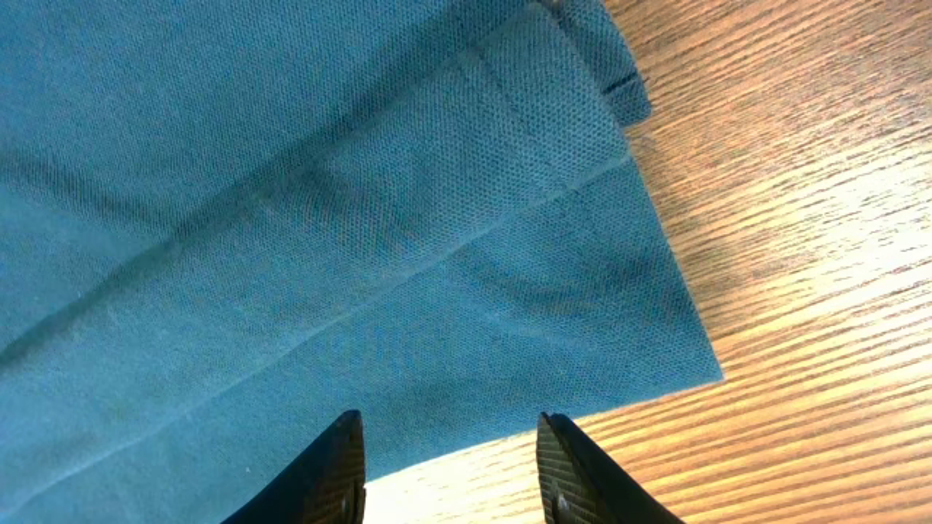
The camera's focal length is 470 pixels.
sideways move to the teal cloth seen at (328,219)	3.9 centimeters to the left
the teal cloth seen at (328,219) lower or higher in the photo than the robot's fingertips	Higher
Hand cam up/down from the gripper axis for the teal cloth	Up
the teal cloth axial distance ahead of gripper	5.8 centimeters
